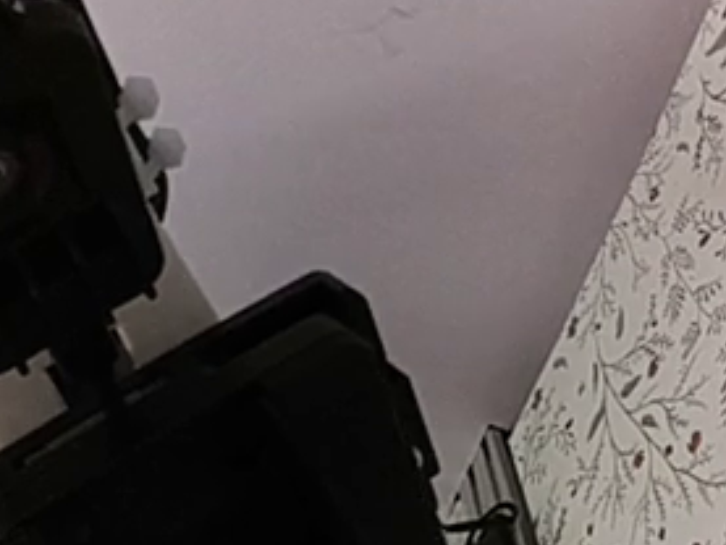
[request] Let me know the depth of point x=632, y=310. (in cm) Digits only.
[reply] 55.6
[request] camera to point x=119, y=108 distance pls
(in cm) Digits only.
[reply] 11.4
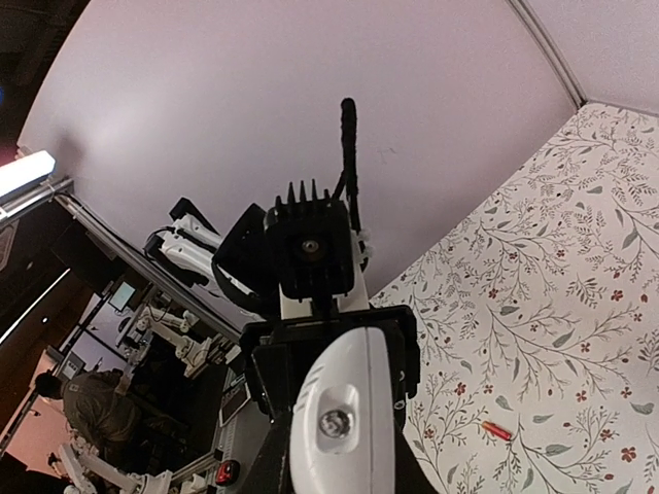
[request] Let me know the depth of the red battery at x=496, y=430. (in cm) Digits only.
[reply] 35.6
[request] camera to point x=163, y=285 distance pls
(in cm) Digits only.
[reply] 79.8
